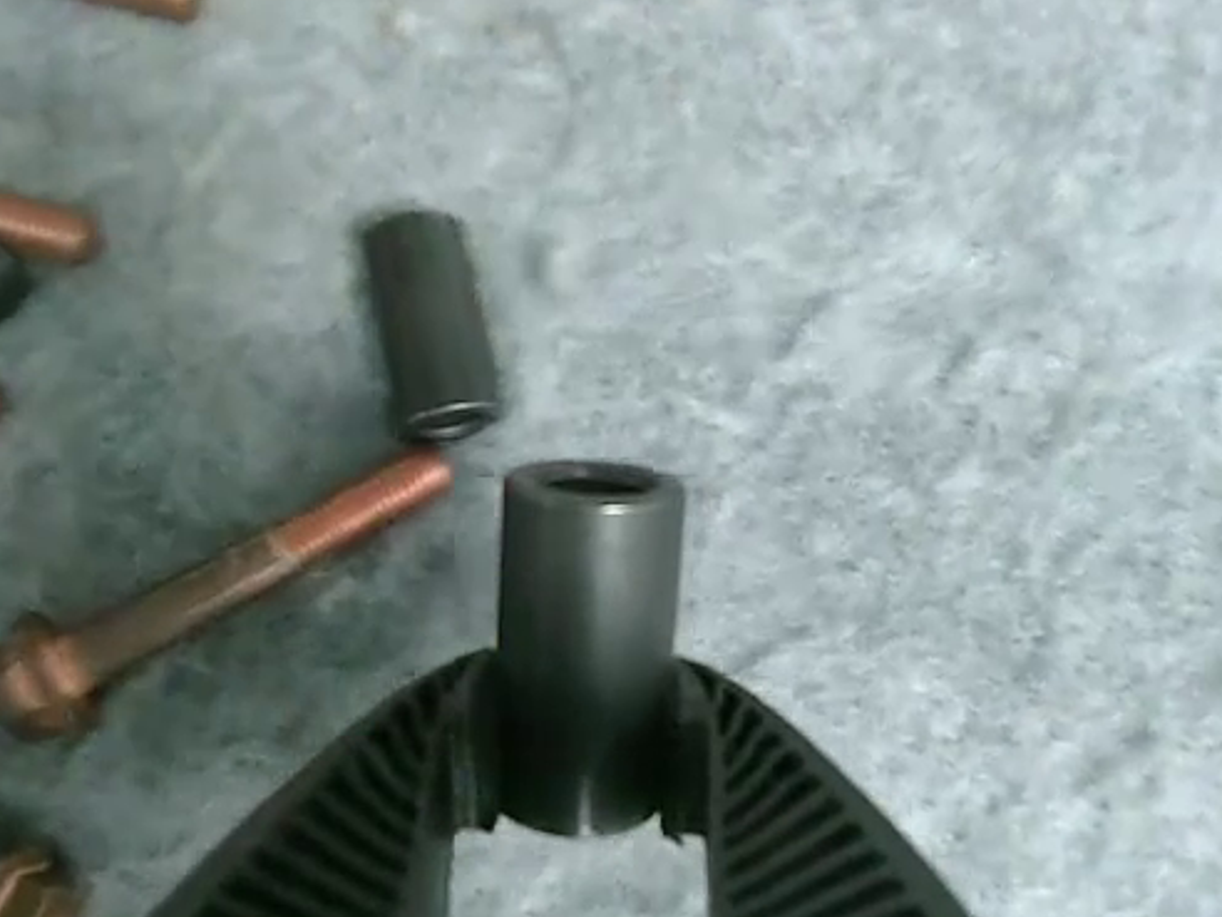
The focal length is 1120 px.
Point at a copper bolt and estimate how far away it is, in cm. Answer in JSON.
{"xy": [48, 677], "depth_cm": 16.4}
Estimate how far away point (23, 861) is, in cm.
16.3
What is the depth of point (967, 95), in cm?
20.2
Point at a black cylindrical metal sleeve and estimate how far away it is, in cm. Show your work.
Position in the image: (433, 334)
Endpoints: (413, 212), (452, 440)
Size in pixels = √((452 - 413)² + (440 - 212)²) = 231 px
True size ≈ 3.7 cm
Depth = focal length × true size / size in pixels = 1120 × 3.7 / 231 = 17.9 cm
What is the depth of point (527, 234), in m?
0.194
